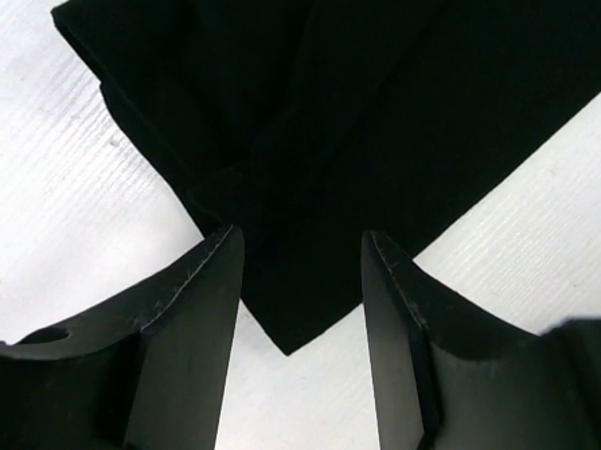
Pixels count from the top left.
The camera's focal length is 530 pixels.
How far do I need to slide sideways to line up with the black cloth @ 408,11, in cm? 4.1 right
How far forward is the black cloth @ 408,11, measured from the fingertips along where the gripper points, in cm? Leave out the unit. 11.3
